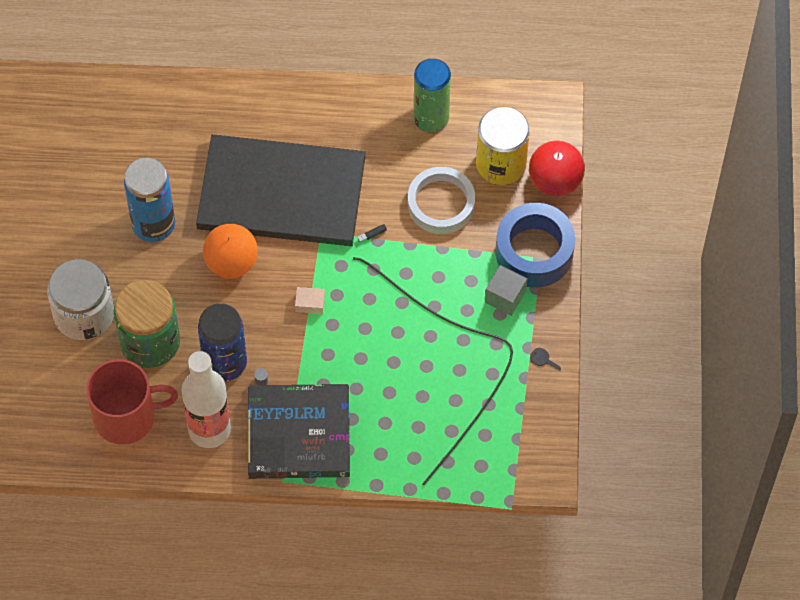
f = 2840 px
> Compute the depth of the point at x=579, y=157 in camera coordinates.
~4.10 metres.
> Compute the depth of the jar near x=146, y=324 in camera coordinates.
~3.92 metres.
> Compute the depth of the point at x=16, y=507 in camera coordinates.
~4.58 metres.
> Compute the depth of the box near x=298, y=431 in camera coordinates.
~3.96 metres.
